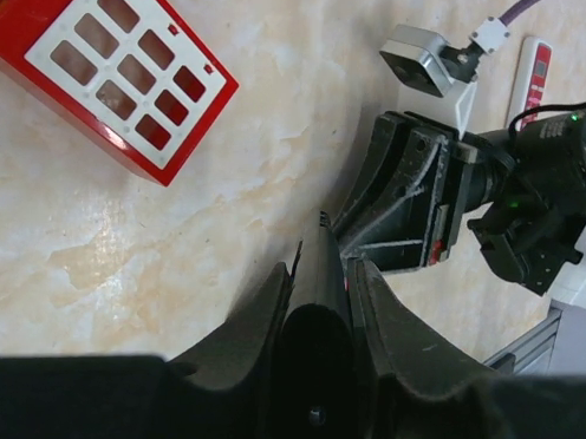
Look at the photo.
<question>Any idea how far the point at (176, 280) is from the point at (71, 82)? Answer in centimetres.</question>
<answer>approximately 13.6 centimetres</answer>
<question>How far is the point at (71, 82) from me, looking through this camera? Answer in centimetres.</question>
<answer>approximately 20.3 centimetres</answer>
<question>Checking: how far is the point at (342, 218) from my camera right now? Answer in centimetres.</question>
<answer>approximately 35.3 centimetres</answer>
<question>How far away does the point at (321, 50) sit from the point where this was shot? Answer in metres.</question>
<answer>approximately 0.335 metres</answer>
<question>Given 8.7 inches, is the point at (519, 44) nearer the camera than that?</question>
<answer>nope</answer>
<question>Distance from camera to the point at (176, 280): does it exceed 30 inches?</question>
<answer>nope</answer>
